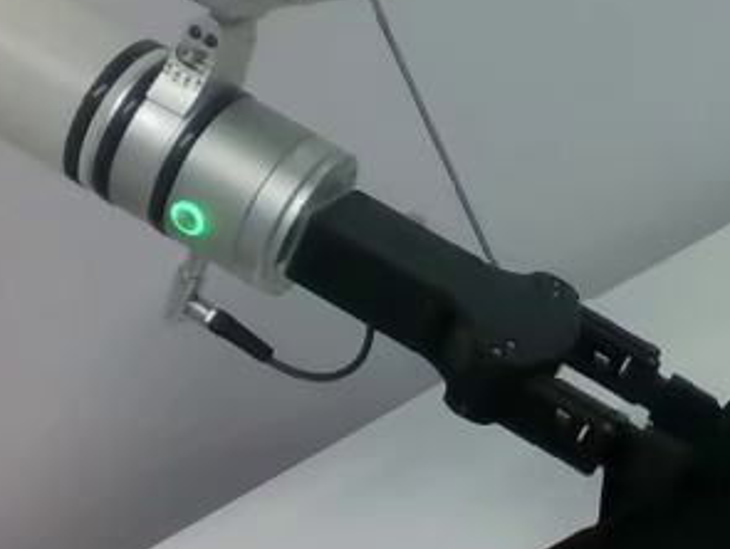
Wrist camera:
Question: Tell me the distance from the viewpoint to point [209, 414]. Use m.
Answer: 0.851

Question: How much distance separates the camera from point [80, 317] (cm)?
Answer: 83.1

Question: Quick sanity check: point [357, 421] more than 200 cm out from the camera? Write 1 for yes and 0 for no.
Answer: 0

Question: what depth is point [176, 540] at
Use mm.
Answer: 739

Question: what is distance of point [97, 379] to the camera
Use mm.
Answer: 836

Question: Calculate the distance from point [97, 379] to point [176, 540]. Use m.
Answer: 0.132

